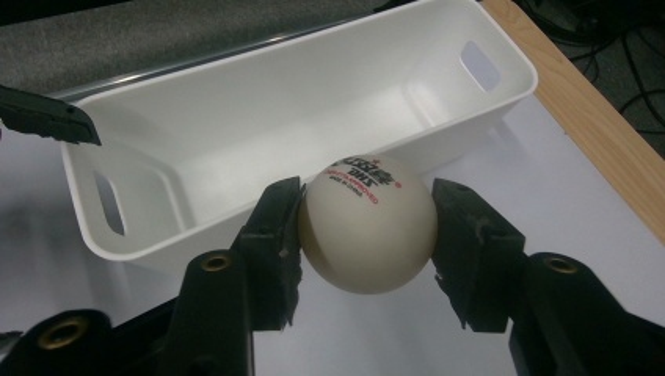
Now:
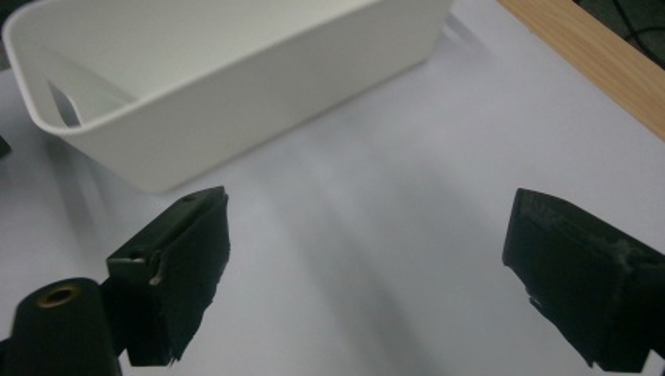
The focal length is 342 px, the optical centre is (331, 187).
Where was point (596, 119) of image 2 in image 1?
[622, 238]
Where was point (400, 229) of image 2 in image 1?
[423, 337]
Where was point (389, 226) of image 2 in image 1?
[413, 333]
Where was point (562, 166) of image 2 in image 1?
hidden
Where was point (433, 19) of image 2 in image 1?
[481, 131]
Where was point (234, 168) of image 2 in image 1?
hidden
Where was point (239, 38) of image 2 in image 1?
[282, 113]
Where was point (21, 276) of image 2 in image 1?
hidden
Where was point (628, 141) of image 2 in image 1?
[651, 265]
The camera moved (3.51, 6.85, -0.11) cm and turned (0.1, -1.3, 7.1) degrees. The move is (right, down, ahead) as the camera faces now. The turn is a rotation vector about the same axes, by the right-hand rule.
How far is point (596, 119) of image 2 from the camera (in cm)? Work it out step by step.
Match in image 1: (622, 238)
Lens distortion: small
Corrected for the turn = (622, 238) rotated by (-0.1, 1.3, -7.1) degrees = (640, 202)
Parallax in y = 202 - 119 = 83 px
Pixels from centre = 202 - 187 = 15 px
Depth = (focal length · move down - pixels from centre · move ahead) / parallax = (342 · 6.85 - 15 · (-0.11)) / 83 = (2342.7 - (-1.65)) / 83 = 2344.35 / 83 = 28.2 cm
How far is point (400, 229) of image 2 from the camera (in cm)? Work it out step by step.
Match in image 1: (423, 337)
Lens distortion: small
Corrected for the turn = (423, 337) rotated by (-0.1, 1.3, -7.1) degrees = (449, 326)
Parallax in y = 326 - 229 = 97 px
Pixels from centre = 326 - 187 = 139 px
Depth = (focal length · move down - pixels from centre · move ahead) / parallax = (342 · 6.85 - 139 · (-0.11)) / 97 = (2342.7 - (-15.29)) / 97 = 2357.99 / 97 = 24.3 cm
